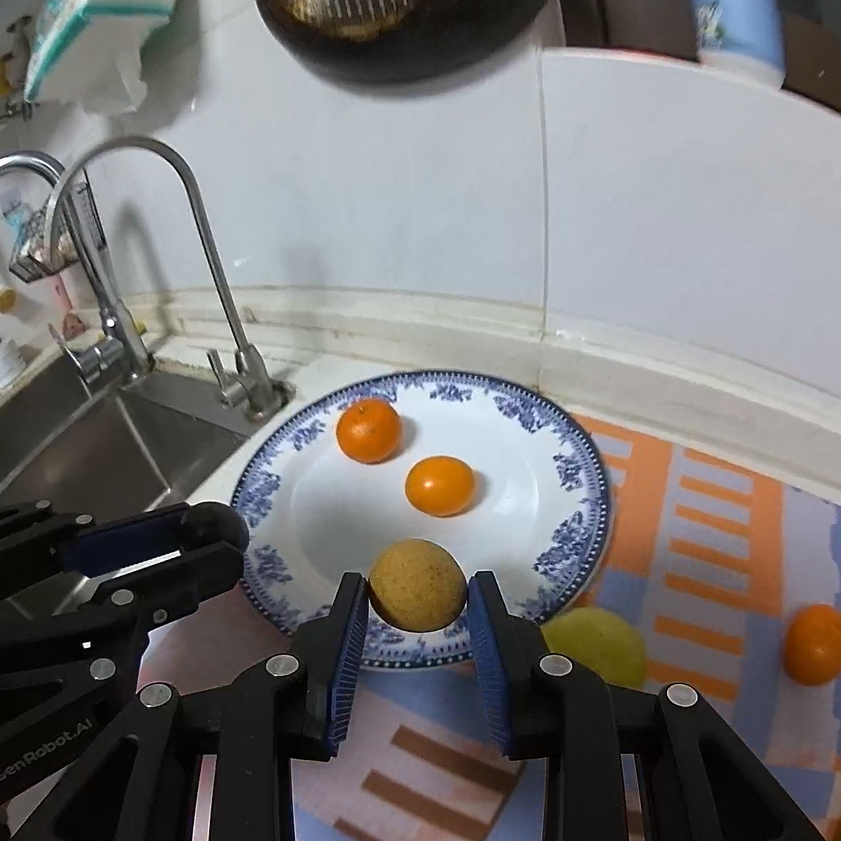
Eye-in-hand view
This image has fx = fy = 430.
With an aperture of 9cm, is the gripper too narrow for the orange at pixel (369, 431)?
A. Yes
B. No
B.

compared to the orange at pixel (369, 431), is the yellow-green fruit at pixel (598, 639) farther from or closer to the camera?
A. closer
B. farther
A.

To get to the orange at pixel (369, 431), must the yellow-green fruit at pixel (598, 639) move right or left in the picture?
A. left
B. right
A.

